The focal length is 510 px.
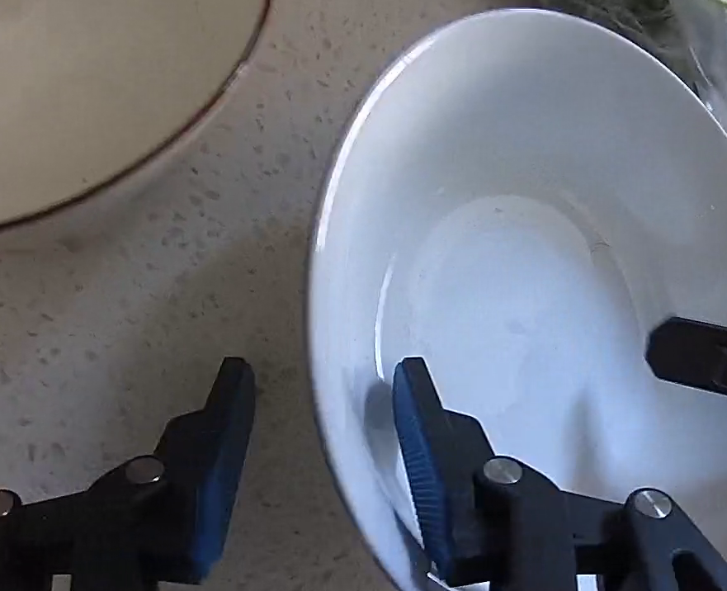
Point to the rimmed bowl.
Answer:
(25, 39)

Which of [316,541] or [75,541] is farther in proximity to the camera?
[316,541]

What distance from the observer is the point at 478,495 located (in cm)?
7.8

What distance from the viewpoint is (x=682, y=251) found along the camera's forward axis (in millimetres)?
164

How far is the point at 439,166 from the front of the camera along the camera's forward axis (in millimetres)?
143

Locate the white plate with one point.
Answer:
(545,243)

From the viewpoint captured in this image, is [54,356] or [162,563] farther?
[54,356]

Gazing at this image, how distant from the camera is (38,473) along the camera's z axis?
0.123 metres

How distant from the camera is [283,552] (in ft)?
0.477

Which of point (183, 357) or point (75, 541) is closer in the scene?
point (75, 541)

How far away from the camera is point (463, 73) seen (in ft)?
0.412

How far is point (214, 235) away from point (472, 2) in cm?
16.4

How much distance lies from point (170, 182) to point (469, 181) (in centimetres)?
9.3

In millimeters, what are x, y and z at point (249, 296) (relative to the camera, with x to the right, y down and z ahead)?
(-34, 1, 154)

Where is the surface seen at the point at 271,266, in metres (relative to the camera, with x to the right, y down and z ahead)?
(-0.028, -0.009, 0.158)

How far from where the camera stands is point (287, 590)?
5.62 inches

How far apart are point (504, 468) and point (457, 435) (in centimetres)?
1.3

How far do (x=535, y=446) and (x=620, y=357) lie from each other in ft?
0.156

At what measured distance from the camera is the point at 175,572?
0.065 m
